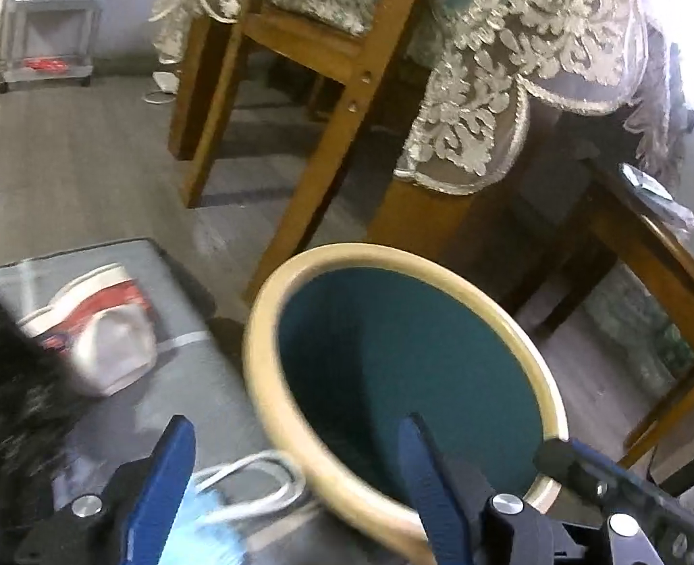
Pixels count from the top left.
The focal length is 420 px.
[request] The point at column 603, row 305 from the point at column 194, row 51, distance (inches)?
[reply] Just about 52.6 in.
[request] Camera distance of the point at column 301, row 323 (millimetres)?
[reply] It's roughly 337 mm from the lens.
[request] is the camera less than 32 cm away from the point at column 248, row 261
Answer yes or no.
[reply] no
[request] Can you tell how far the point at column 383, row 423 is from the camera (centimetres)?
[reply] Its depth is about 46.9 cm.
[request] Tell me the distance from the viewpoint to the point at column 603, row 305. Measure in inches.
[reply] The point at column 603, row 305 sits about 45.5 in away.
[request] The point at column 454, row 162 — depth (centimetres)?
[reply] Roughly 39.1 cm from the viewpoint.
